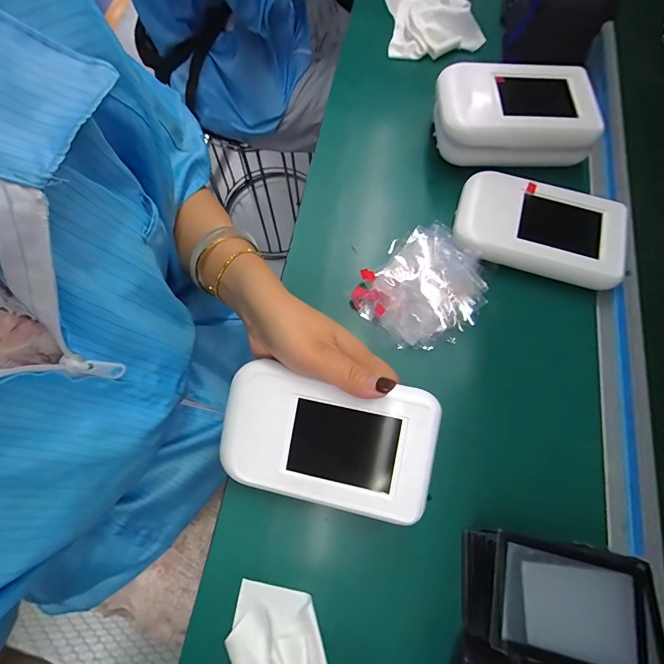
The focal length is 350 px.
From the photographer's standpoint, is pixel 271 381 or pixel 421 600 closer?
pixel 271 381

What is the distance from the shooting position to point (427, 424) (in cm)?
24.2

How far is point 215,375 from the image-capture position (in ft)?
1.245

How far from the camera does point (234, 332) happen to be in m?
0.413

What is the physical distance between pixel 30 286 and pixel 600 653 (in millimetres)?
351

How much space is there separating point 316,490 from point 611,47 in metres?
0.587

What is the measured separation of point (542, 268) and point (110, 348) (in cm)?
35.5

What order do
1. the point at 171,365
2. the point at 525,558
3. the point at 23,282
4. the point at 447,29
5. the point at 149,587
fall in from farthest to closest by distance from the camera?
the point at 447,29 > the point at 149,587 > the point at 171,365 > the point at 525,558 > the point at 23,282

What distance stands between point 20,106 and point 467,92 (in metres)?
0.356

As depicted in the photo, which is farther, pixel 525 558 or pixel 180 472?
pixel 180 472

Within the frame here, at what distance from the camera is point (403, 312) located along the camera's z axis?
32.4cm

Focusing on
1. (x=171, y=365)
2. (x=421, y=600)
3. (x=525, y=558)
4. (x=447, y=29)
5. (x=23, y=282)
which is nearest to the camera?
(x=23, y=282)

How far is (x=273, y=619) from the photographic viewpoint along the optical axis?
250 mm

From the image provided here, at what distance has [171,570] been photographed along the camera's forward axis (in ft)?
1.241

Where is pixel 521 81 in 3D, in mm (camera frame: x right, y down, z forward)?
(190, -251, 354)

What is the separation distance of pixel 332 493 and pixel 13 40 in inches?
11.36

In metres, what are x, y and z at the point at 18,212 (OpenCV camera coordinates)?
(-0.124, -0.047, 0.139)

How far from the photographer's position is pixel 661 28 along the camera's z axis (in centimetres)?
44.9

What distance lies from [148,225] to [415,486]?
252mm

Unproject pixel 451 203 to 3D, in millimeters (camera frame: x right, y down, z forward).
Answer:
(124, -133, 363)

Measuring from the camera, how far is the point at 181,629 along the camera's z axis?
37.5cm

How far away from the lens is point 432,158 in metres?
0.388

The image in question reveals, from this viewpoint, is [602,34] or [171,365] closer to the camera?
[171,365]
